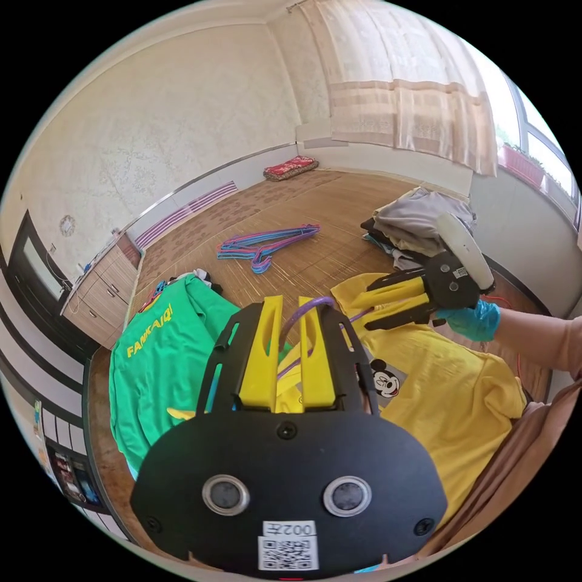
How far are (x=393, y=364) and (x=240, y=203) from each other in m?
1.738

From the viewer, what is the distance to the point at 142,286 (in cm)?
99.0

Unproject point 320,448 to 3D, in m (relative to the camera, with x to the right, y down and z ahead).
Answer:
(0.009, 0.048, 0.041)

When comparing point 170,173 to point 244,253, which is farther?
point 170,173

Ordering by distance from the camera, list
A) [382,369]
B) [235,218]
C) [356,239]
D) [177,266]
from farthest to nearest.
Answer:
[235,218]
[177,266]
[356,239]
[382,369]

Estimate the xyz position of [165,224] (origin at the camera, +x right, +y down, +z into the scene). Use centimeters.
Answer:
(-150.5, -84.2, 156.5)

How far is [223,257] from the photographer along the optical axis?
844 mm

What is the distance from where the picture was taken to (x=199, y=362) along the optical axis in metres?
0.422

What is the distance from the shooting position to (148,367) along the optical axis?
1.402ft

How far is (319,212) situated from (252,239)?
44.3 centimetres

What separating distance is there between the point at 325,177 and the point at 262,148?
105.4 cm

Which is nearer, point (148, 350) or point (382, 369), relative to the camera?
point (382, 369)

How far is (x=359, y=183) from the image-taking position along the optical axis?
1.179 meters

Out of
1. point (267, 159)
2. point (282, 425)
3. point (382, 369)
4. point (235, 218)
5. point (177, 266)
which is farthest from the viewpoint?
point (267, 159)

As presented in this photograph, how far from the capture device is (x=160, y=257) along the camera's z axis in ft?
3.978

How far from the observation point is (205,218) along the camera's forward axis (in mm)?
1491

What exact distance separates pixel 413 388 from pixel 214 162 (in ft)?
8.165

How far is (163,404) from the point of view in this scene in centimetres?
34.6

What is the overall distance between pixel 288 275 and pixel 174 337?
0.476 metres

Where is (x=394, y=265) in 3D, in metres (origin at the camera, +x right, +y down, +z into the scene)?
(0.351, -0.104, 0.526)

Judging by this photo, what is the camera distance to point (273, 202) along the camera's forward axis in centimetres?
125.4

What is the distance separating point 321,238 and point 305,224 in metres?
0.186
